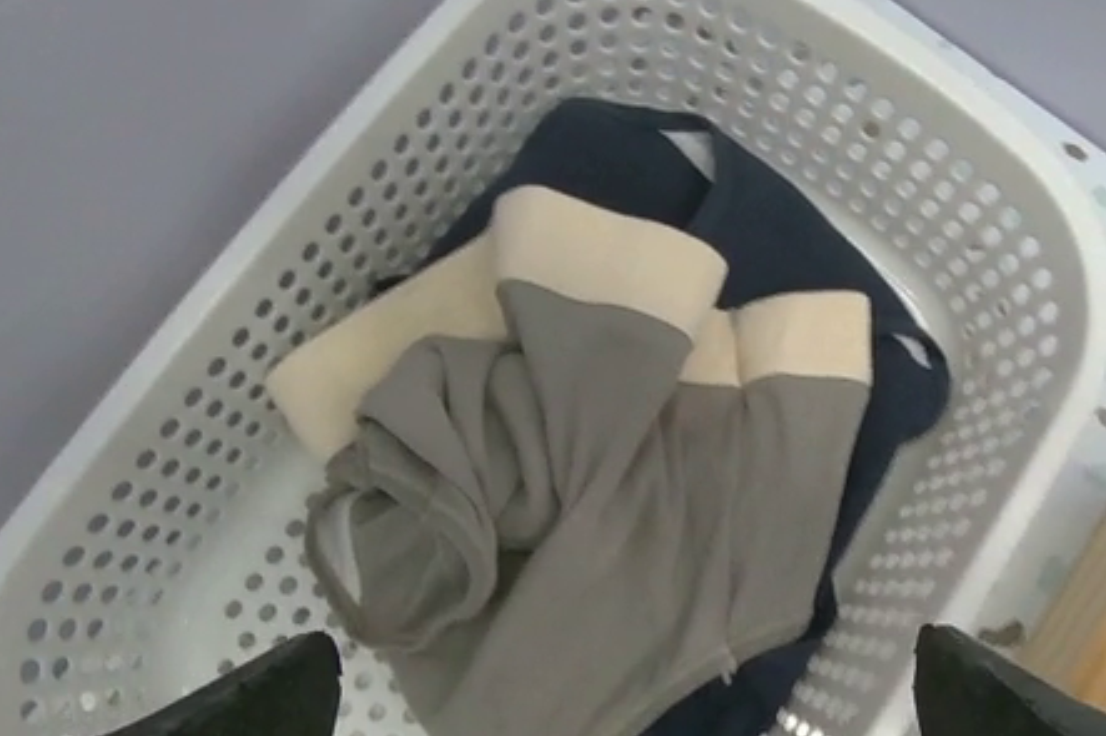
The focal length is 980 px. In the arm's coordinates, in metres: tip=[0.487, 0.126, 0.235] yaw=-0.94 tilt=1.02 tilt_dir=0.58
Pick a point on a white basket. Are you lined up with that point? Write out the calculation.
White basket: at (1067, 303)
Going straight down, the gripper lands at: (602, 653)
Error right in the picture ≈ 0.149 m
Error up in the picture ≈ 0.112 m
Picture right, in the arm's axes = (cos(yaw), sin(yaw)) = (cos(-0.94), sin(-0.94)) = (0.590, -0.808)
Picture up, in the arm's axes = (-sin(yaw), cos(yaw)) = (0.808, 0.590)
Move = error right · picture right + error up · picture up = 0.149 · (0.590, -0.808) + 0.112 · (0.808, 0.590) = (0.178, -0.054) m
Target = tip + move = (0.487, 0.126) + (0.178, -0.054) = (0.665, 0.072) m
Length of the move = √(0.178² + (-0.054)²) = 0.186 m
Lined up (within 0.02 m)? 0.186 ≥ 0.02, so no
